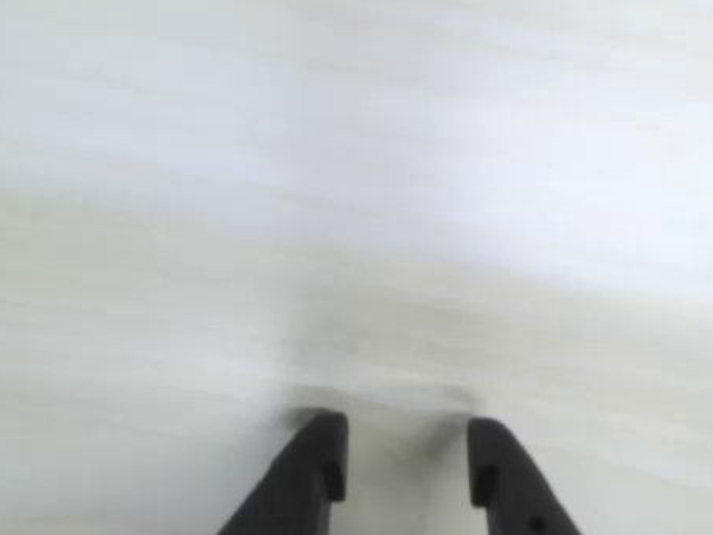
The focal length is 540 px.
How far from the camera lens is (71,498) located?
13.6cm

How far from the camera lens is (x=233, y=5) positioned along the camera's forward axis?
13.1 cm

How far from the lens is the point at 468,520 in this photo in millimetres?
137

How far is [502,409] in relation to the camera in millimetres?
135

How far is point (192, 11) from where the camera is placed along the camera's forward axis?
131 millimetres

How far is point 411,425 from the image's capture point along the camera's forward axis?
0.135 metres
